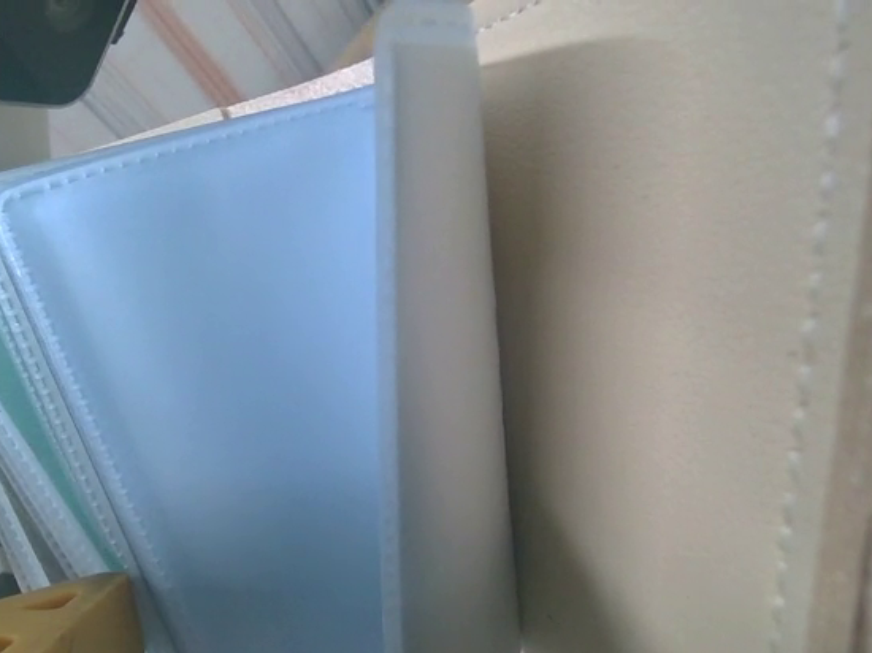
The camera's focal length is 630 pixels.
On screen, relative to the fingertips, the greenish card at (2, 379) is higher.
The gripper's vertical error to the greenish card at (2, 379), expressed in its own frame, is 3.2 centimeters up.
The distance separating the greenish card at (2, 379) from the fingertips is 6.5 centimeters.
